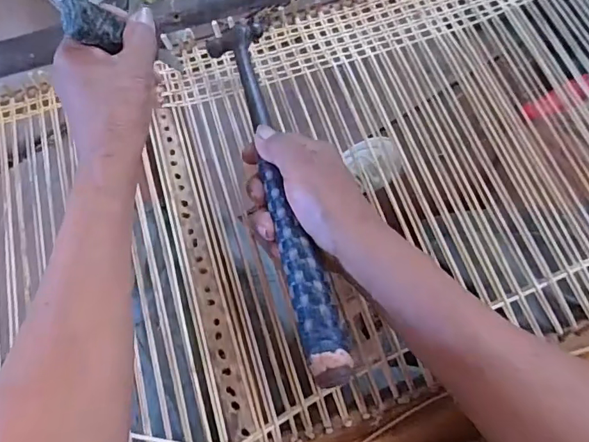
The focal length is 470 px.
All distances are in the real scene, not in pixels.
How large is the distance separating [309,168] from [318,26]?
0.20m

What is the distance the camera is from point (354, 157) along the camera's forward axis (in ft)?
1.35

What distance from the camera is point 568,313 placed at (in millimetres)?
368

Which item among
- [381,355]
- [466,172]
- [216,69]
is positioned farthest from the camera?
[216,69]

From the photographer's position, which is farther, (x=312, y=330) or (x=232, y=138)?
(x=232, y=138)

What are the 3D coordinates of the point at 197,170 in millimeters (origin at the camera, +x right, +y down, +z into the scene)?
(-87, -46, 413)

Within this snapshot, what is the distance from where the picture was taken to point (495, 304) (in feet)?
1.23

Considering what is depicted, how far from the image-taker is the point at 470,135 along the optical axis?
41.5cm

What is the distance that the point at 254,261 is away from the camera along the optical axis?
15.17 inches

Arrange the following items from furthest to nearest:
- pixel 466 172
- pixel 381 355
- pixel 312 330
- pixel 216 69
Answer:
pixel 216 69, pixel 466 172, pixel 381 355, pixel 312 330

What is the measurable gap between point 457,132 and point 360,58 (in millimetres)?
115

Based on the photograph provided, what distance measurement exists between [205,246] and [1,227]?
18.2 cm

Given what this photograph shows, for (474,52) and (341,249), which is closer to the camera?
(341,249)

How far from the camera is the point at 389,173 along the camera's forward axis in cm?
40.8

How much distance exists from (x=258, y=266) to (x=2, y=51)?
341mm

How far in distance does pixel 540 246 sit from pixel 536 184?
0.05 meters

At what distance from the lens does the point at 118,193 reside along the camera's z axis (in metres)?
0.31

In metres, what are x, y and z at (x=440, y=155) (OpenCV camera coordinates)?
(0.127, -0.059, 0.411)

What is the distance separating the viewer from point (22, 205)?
406mm

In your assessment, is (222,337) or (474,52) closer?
(222,337)

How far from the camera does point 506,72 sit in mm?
434

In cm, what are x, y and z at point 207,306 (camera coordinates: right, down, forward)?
(-6.9, 6.6, 37.5)

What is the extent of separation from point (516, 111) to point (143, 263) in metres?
0.35
